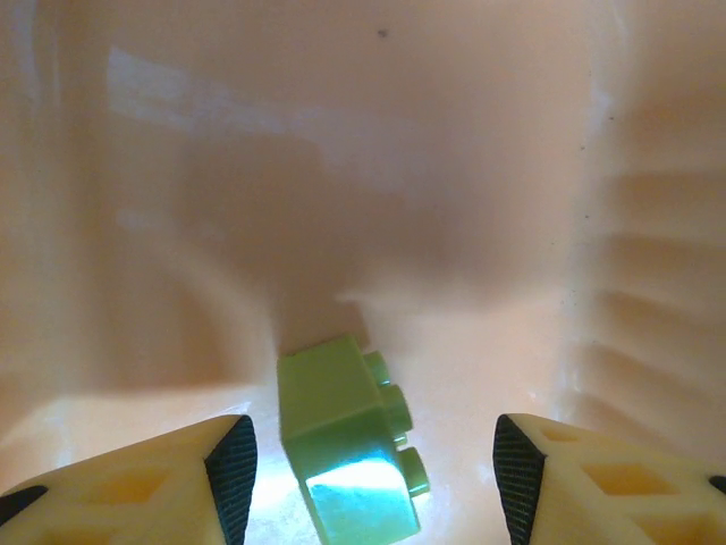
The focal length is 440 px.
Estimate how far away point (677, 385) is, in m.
0.100
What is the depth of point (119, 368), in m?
0.096
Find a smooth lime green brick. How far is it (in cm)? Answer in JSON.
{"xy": [344, 414], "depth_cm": 7.9}
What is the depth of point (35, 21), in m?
0.076
